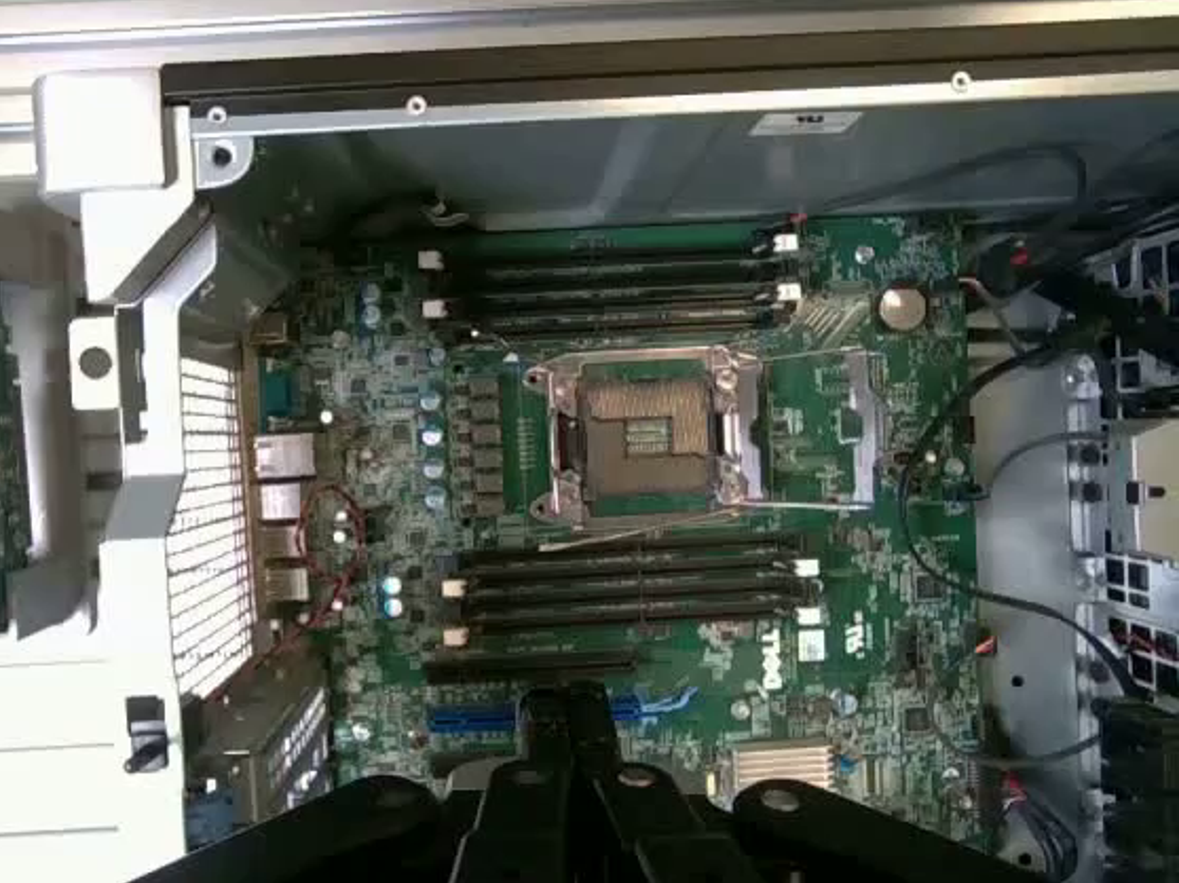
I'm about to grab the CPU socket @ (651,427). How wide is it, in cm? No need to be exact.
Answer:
8 cm
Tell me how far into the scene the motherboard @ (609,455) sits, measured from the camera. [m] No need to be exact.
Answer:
0.36 m
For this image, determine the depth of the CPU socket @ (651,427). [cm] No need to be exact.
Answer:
36 cm
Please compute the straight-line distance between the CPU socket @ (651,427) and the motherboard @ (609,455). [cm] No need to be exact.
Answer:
2 cm
